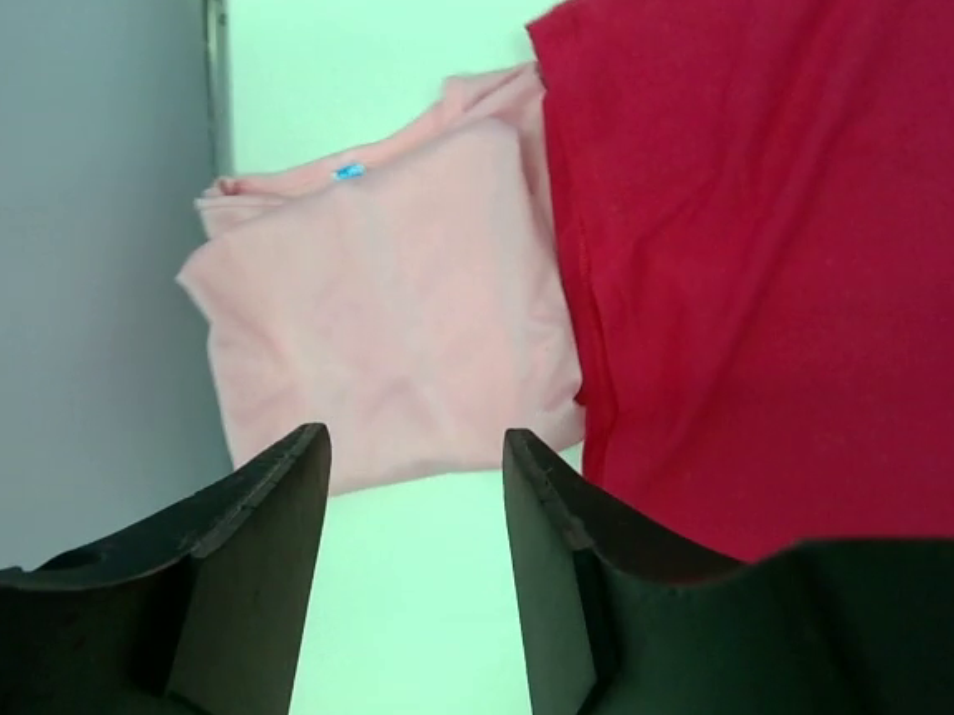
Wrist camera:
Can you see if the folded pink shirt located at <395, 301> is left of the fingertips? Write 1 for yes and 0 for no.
1
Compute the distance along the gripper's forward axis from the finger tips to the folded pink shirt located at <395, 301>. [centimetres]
19 centimetres
